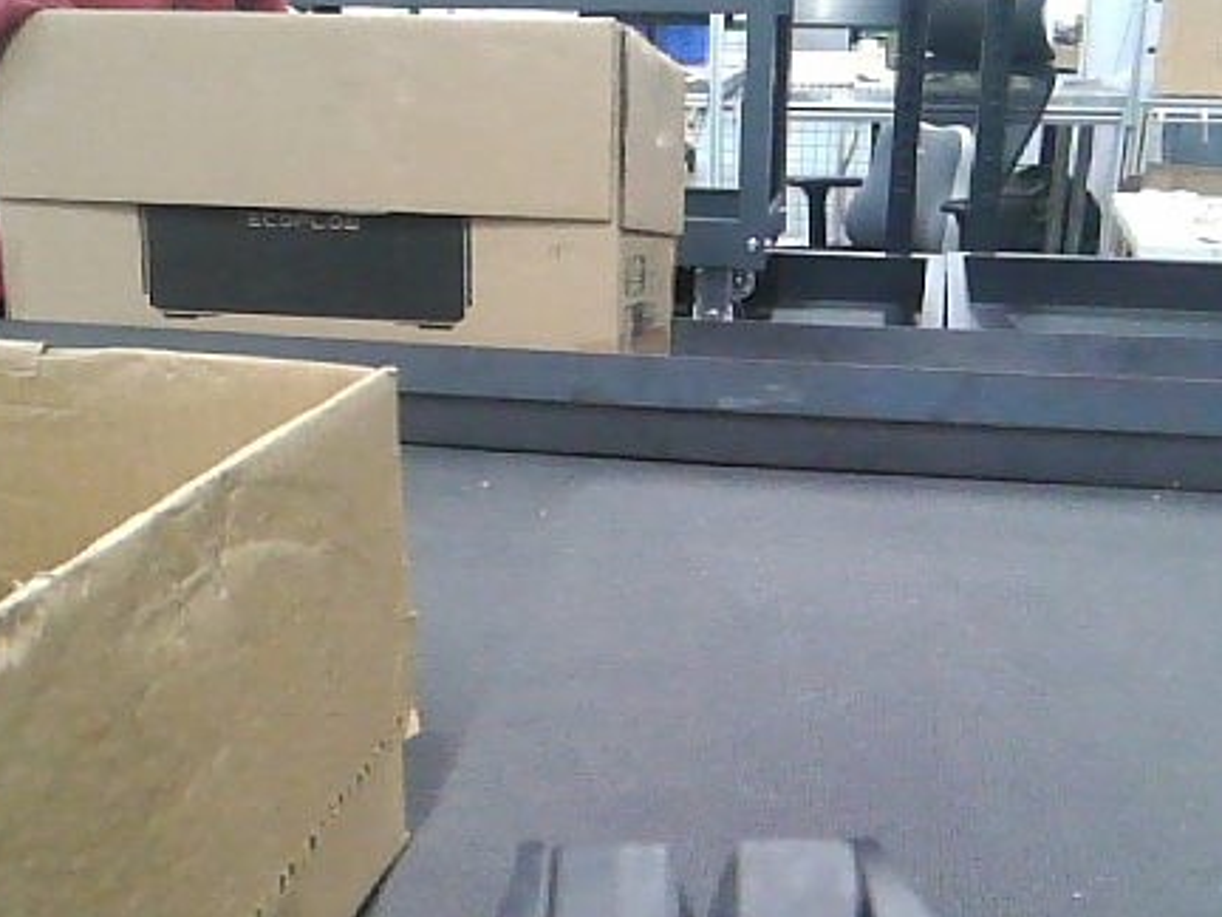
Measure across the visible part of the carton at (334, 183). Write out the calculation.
True span ~ 22.0 cm
Edge pixels: (332, 334), (337, 14)
Span in the image = sqrt((337 - 332)**2 + (334 - 14)**2) = 320 px
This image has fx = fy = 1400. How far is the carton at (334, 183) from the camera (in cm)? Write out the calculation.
Depth = focal length * true span / span in the image = 1400 * 22.0 / 320 = 96.2 cm
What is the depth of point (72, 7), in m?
1.029
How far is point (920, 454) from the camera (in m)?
0.951
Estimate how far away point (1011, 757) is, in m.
0.615
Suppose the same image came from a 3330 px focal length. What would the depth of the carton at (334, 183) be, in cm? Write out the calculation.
Depth = focal length * true span / span in the image = 3330 * 22.0 / 320 = 228.9 cm
